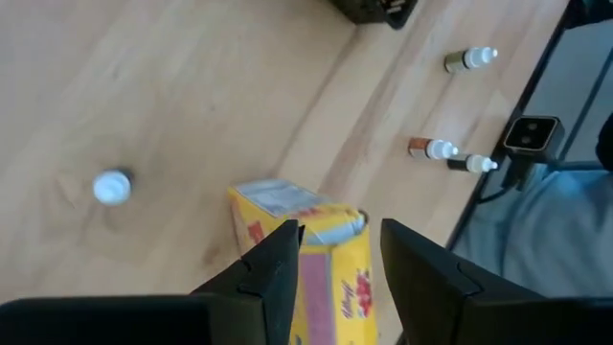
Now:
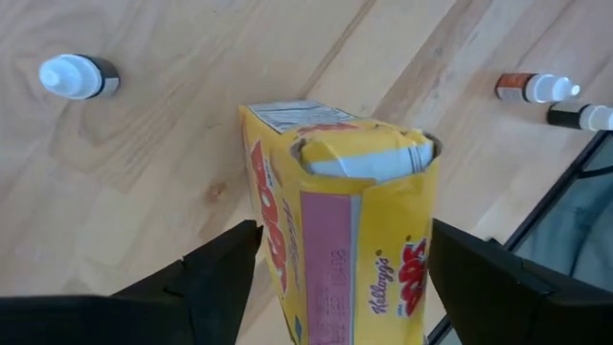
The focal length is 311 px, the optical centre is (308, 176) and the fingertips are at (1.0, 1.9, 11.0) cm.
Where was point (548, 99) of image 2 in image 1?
[441, 156]
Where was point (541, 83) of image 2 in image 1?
[435, 147]
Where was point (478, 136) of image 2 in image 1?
[402, 183]
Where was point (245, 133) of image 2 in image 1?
[237, 209]
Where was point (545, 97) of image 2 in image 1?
[439, 155]
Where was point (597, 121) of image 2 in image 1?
[476, 166]
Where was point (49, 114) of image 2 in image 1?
[78, 212]
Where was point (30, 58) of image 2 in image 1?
[68, 174]
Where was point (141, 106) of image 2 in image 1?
[151, 197]
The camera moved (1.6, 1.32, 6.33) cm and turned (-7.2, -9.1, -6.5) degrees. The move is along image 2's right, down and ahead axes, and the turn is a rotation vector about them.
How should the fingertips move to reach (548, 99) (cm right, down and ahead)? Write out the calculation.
In image 1: (441, 156)
Lens distortion: small, but the parallax is too slight for a reliable depth
Estimated depth ≈ 19.3 cm
Right of the camera ≈ 15.1 cm
Down from the camera ≈ -4.8 cm
Offset = (right, down, depth) - fingertips = (15.1, -4.8, 19.3) - (1.0, 1.9, 11.0) = (14.1, -6.7, 8.3) cm
Between the fingers? no
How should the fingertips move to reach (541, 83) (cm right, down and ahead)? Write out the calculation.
In image 1: (435, 147)
Lens distortion: small
Corrected for the turn = (435, 147) rotated by (7.2, 9.1, 6.5) degrees = (505, 122)
Shift in y = 122 - 83 = 39 px
Pixels from centre = 122 - 176 = -54 px
Depth = (focal length · move down - pixels from centre · move ahead) / shift = (311 · 1.32 - (-54) · 6.33) / 39 = (410.52 - (-341.82)) / 39 = 752.34 / 39 = 19.3 cm
Right of the camera = (x - centre x) · depth / focal length = (541 - 308) · 19.3 / 311 = 14.5 cm
Down from the camera = (y - centre y) · depth / focal length = (83 - 176) · 19.3 / 311 = -5.8 cm
Offset = (right, down, depth) - fingertips = (14.5, -5.8, 19.3) - (1.0, 1.9, 11.0) = (13.5, -7.7, 8.3) cm
Between the fingers? no
